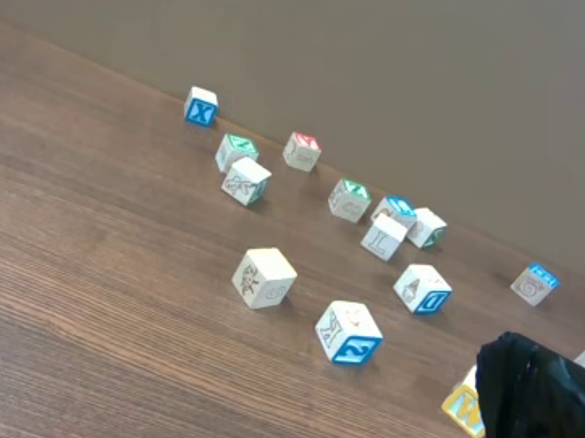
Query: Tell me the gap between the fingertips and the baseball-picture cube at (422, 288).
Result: 38.3 centimetres.
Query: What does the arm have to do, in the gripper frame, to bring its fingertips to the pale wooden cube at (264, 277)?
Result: 1.8 centimetres right; 14.9 centimetres down; 22.3 centimetres forward.
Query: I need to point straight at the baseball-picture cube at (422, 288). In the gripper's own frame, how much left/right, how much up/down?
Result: 15.5 centimetres right; 20.6 centimetres down.
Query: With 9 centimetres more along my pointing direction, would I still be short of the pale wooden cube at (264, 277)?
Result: Yes.
